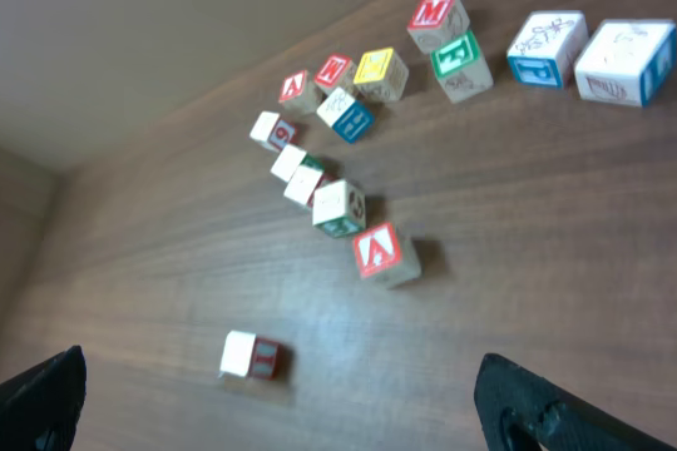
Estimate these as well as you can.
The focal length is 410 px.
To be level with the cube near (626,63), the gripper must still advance 14.9cm.
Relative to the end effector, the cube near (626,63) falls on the right.
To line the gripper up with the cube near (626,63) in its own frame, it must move 6.1cm up.
